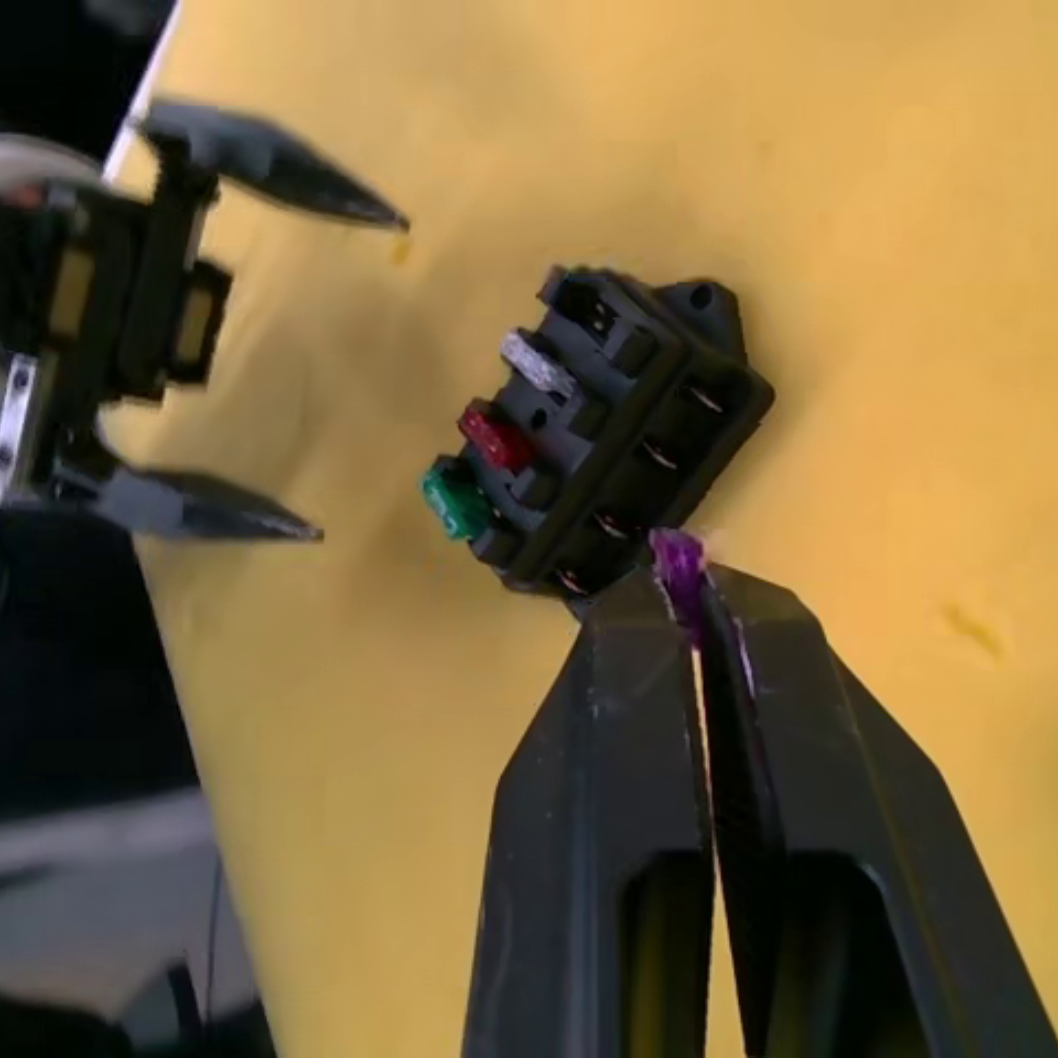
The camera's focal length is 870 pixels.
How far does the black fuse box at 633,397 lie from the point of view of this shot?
Approx. 6.5 in
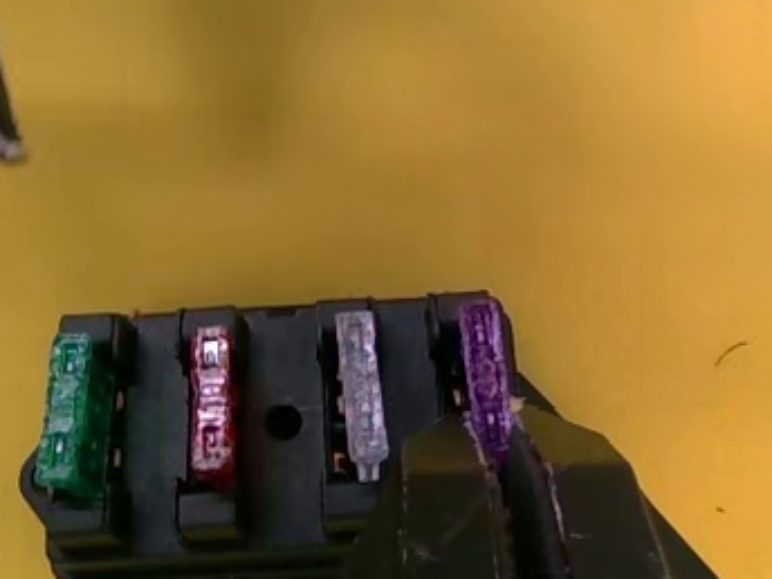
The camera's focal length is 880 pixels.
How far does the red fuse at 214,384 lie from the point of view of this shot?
Approx. 4.7 in
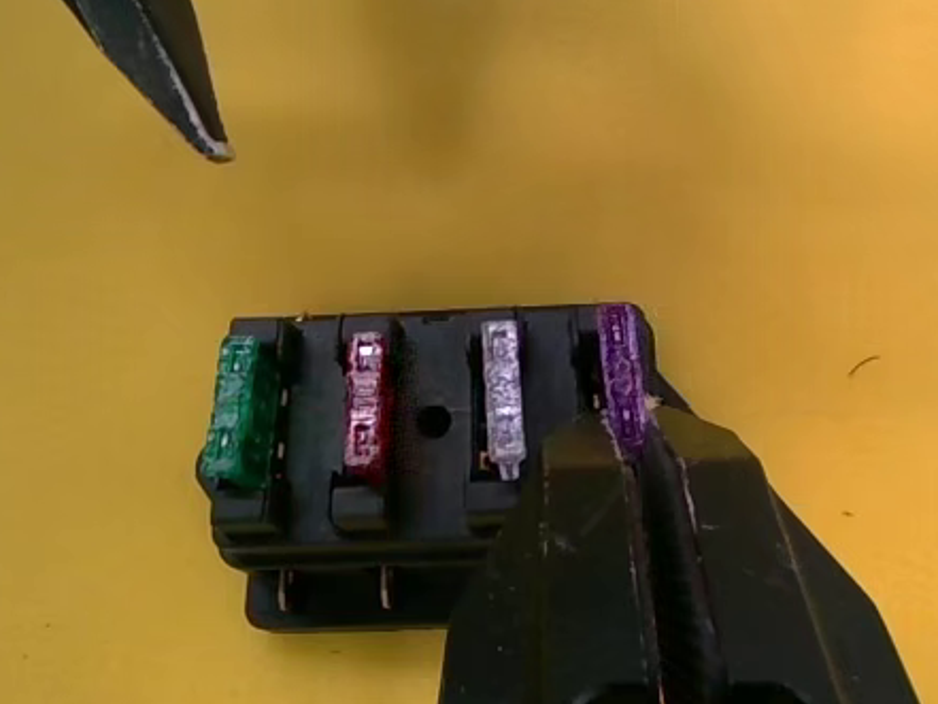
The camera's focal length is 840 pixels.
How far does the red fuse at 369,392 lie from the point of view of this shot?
Approx. 4.7 in
